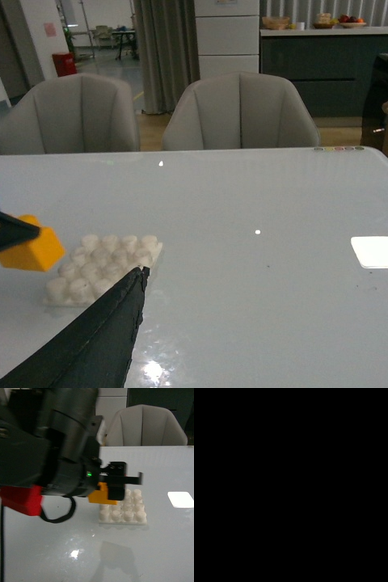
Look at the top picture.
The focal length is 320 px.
What lateral offset separates the yellow block at (31,251) from the gripper's fingertips? Answer in a sentence. To be in line with the yellow block at (31,251), the fingertips should slide 23 centimeters to the left.
Tell me whether the jaws would still fall short of the yellow block at (31,251) once pushed 50 centimeters along their axis. (Y/N) N.
